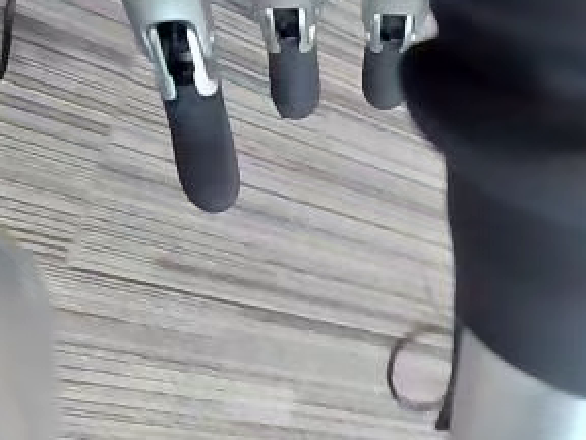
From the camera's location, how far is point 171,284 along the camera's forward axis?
619mm

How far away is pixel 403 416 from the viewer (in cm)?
71.2

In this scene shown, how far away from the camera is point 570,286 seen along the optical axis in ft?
0.212

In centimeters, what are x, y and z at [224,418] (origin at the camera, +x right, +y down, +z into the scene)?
(-6.5, 19.7, 63.9)

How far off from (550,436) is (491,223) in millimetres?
27

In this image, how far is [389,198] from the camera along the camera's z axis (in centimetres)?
69.9

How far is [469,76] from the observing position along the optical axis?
6.7cm

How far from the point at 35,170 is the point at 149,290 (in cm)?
14.8

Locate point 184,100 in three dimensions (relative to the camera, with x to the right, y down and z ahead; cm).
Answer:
(-2.5, -2.8, 15.0)

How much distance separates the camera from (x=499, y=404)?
0.075m

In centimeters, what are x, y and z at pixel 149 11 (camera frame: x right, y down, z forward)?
(-2.9, -4.2, 12.8)

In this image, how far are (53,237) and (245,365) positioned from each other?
0.723ft

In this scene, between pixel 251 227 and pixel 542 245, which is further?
pixel 251 227

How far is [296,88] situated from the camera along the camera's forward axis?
18.8 centimetres

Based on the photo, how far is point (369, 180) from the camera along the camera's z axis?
69.0 cm

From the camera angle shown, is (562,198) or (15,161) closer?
(562,198)

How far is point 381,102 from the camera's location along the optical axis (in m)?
0.159

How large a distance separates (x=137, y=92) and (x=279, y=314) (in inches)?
10.37

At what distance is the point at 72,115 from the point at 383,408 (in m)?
0.447

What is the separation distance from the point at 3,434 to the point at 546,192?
0.544ft

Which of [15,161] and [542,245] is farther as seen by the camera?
[15,161]
